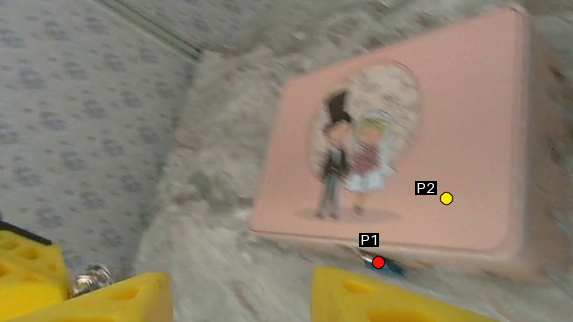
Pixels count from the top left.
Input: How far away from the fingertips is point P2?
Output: 8.6 in
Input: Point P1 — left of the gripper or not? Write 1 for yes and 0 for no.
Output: 0
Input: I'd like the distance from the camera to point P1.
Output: 13.0 in
